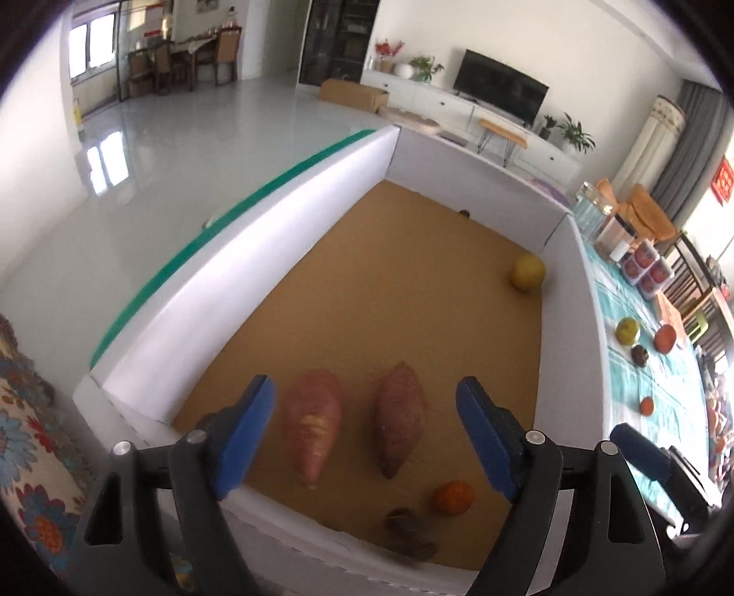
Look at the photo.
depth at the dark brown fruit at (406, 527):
151 mm.
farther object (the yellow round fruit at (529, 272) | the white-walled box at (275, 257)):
The yellow round fruit.
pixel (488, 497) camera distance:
177 mm.
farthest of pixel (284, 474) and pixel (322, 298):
Pixel (322, 298).
